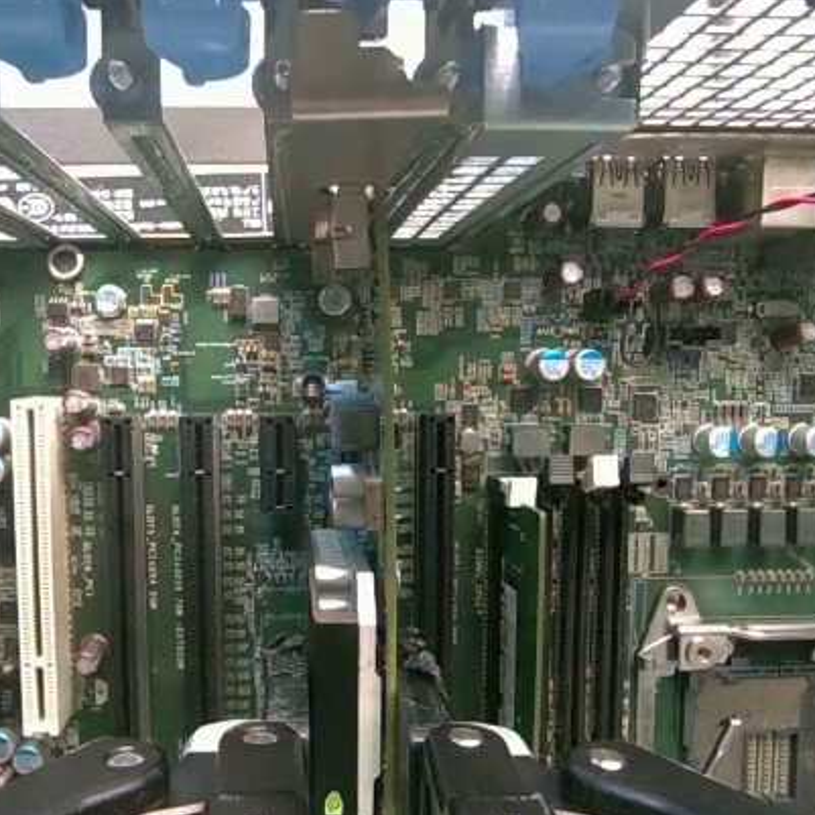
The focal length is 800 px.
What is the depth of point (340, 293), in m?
0.207
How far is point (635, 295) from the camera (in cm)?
19.4
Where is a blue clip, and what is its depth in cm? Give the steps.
Location: (198, 1)
Opposite edges: (144, 8), (243, 3)
Size in pixels = sqrt((243 - 144)**2 + (8 - 3)**2) = 99 px
True size ~ 1.1 cm
Distance = focal length * true size / size in pixels = 800 * 1.1 / 99 = 8.9 cm
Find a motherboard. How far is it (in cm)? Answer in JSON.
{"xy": [208, 338], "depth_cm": 20.9}
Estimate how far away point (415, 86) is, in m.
0.100
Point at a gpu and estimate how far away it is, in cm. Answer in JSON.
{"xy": [348, 744], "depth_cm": 12.7}
